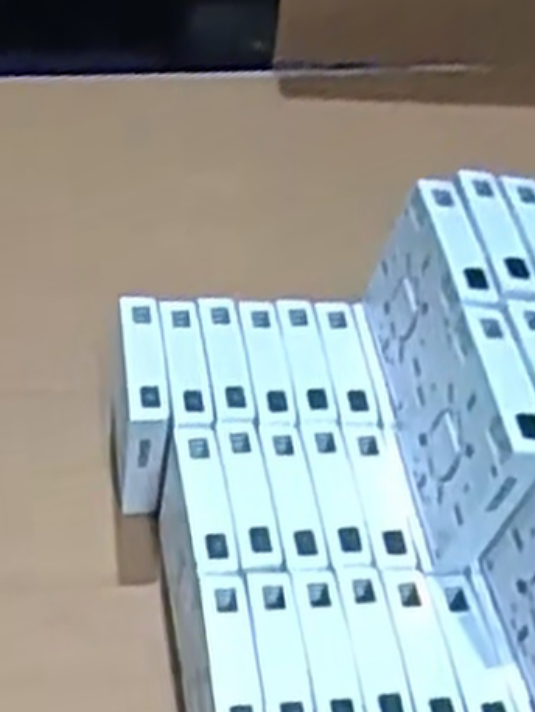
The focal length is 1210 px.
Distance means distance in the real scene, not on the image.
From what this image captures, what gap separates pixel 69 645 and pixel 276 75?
0.55m

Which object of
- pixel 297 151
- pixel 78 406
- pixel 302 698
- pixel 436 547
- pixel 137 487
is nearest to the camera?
pixel 302 698

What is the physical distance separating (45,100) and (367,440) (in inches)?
18.10

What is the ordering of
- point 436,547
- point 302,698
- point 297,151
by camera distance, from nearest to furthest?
point 302,698 < point 436,547 < point 297,151

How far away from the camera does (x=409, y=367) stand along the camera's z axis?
627 millimetres

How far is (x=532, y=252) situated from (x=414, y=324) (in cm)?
6.7

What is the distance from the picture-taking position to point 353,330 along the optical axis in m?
0.67

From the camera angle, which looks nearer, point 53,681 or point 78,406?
point 53,681

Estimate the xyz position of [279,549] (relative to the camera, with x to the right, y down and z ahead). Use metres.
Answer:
(0.005, 0.091, 0.568)

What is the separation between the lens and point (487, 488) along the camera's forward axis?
53.2 centimetres

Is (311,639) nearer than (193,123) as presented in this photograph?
Yes

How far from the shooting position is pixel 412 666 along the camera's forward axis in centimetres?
53.4

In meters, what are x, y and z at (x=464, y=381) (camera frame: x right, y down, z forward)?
(0.089, 0.012, 0.565)

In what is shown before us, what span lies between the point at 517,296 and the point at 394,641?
171 mm

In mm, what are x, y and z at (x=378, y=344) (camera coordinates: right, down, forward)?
(59, -6, 656)

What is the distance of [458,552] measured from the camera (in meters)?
0.57

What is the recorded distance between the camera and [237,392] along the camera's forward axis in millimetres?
627

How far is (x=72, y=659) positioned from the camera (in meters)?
0.61

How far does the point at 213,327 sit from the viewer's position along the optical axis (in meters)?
0.66

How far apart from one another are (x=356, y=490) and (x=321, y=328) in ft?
0.36

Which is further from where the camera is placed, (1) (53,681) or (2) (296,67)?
(2) (296,67)

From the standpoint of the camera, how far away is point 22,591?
65.6cm

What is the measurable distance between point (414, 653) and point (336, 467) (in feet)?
0.36
